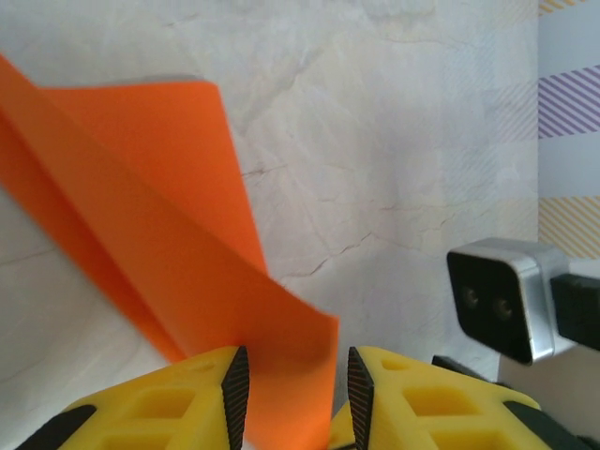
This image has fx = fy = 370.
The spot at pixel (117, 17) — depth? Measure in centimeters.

approx. 10.6 cm

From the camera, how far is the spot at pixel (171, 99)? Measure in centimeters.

approx. 11.5 cm

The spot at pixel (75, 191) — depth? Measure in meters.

approx. 0.086 m

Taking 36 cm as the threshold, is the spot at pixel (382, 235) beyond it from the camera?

no

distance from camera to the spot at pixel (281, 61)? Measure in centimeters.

approx. 15.2 cm

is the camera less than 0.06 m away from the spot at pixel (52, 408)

no

